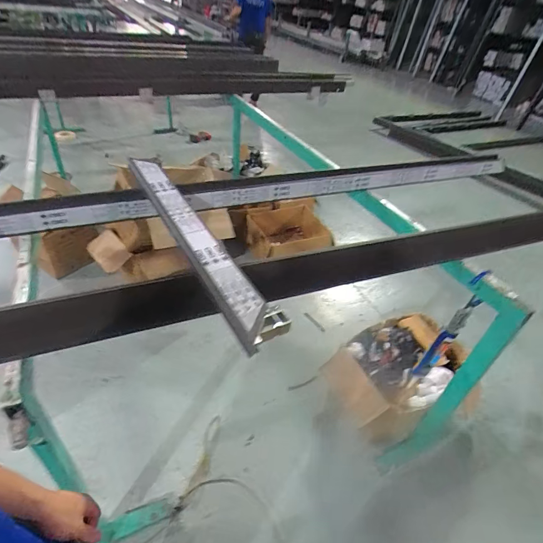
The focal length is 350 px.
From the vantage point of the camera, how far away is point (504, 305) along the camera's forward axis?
0.954m

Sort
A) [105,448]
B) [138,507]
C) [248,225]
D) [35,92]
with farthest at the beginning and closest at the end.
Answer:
[248,225] → [35,92] → [105,448] → [138,507]

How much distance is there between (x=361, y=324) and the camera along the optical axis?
1979mm

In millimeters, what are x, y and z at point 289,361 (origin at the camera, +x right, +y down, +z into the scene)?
(96, 496, 1945)

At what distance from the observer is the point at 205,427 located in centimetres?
147.8

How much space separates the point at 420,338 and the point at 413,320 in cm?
9.1

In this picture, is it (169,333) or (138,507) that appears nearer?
(138,507)

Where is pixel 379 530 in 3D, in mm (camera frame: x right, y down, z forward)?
(380, 910, 1245)

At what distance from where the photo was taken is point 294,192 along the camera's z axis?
1207mm

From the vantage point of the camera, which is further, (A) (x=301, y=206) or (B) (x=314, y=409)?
(A) (x=301, y=206)

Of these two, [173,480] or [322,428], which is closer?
[173,480]

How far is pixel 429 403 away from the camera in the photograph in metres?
1.313

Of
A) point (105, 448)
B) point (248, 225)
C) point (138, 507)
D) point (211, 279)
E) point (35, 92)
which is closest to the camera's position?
point (211, 279)

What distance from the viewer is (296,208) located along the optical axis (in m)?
2.373

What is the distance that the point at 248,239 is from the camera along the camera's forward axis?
2.437 metres

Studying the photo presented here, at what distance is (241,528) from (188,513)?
7.71 inches

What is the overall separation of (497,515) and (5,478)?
1669 millimetres

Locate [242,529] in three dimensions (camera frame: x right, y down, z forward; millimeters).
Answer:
(-101, 907, 1246)

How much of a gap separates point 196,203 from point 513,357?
175.3 cm

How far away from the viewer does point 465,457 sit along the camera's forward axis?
4.899ft

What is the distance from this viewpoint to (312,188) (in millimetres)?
1237

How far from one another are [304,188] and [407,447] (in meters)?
1.108

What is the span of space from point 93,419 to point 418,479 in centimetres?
131.3
